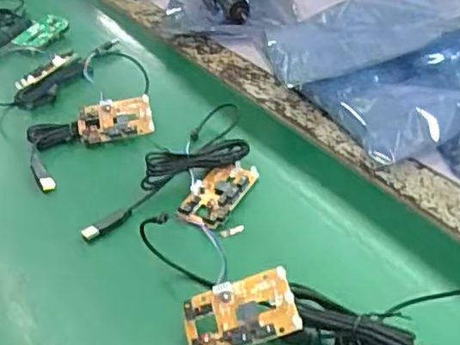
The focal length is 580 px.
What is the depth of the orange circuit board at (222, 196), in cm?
52.3
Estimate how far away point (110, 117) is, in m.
0.618
